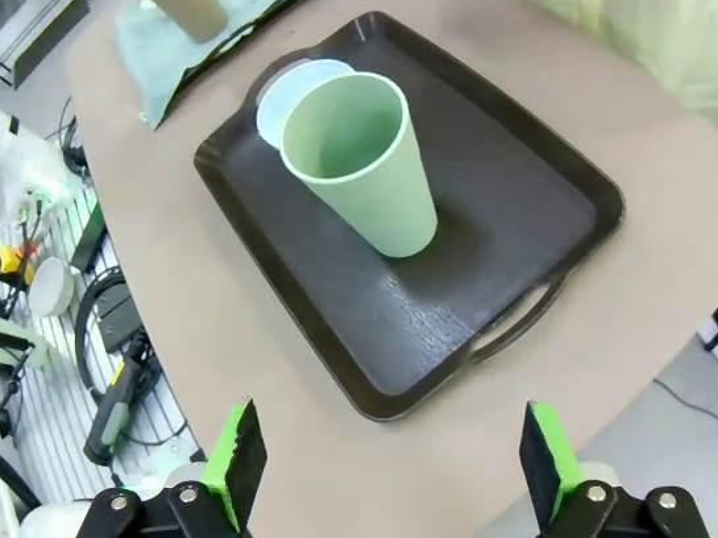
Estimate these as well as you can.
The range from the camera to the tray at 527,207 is 41.0 cm.
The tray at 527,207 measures 28.7 cm across.
